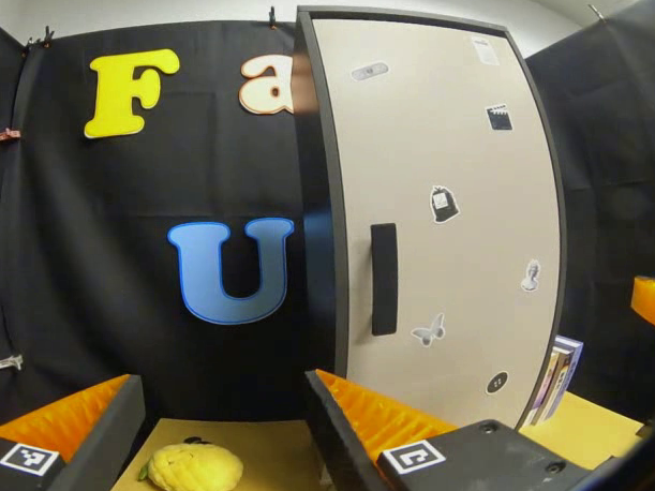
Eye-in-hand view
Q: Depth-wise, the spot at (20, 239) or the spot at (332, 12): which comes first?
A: the spot at (332, 12)
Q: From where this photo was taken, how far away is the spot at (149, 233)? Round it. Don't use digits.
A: thirty-one inches
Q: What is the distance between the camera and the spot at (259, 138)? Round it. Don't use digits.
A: thirty-five inches
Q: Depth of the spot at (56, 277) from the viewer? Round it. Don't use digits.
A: twenty-seven inches
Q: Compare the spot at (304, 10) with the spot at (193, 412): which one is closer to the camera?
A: the spot at (304, 10)
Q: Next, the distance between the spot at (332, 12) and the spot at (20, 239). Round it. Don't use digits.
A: thirty-seven inches
